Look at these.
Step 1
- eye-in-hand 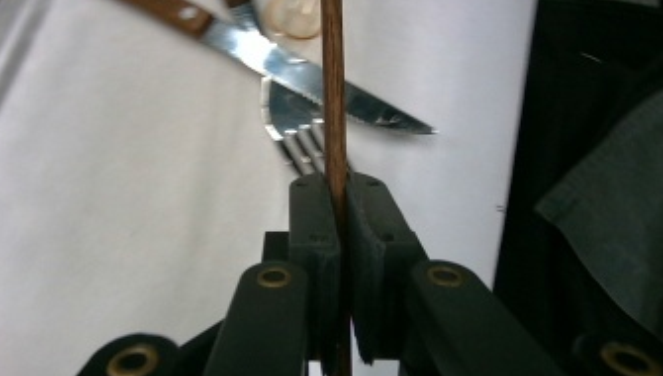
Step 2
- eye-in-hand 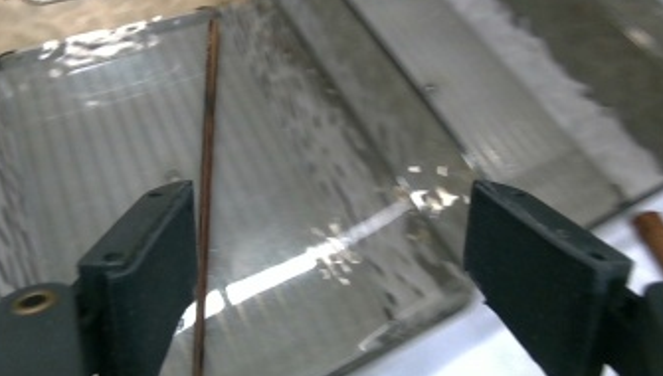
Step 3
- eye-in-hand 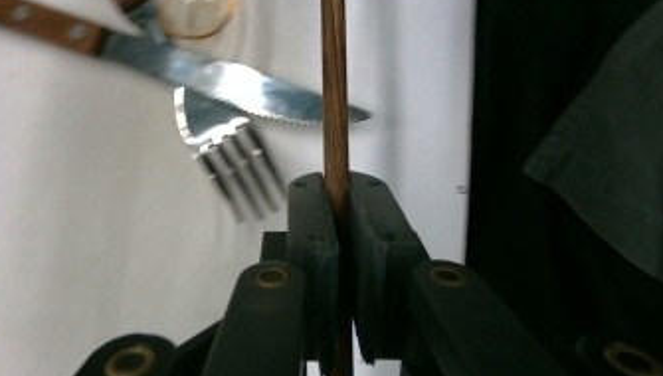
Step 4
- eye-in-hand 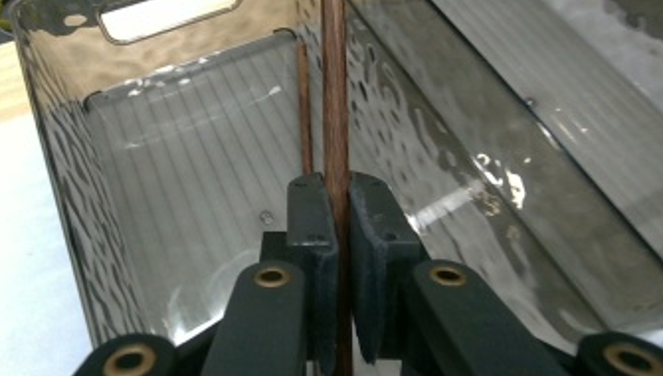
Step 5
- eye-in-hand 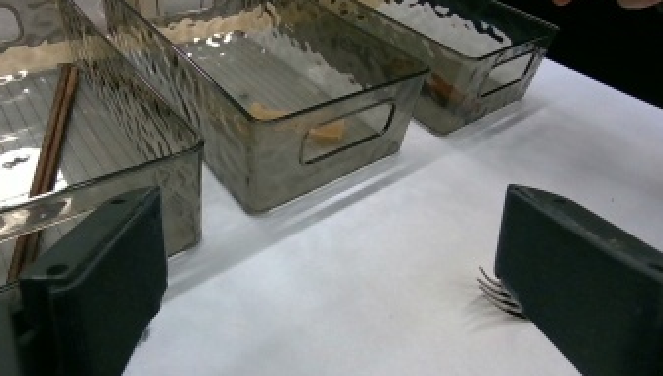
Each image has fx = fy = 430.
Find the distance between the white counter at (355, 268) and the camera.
about 26.6 cm
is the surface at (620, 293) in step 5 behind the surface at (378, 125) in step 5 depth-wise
no
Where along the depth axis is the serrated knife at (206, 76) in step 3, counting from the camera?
about 15.7 cm
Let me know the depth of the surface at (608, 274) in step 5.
about 7.4 cm
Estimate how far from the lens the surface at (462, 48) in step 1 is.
about 20.0 cm
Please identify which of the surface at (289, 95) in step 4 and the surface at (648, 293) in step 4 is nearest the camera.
the surface at (648, 293) in step 4
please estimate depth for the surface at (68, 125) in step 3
about 16.4 cm
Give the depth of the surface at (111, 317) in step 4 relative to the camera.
about 15.2 cm
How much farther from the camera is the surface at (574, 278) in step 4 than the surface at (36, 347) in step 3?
5.0 cm
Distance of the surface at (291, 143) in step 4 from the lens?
about 25.6 cm
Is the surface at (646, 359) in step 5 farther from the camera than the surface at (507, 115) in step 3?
no
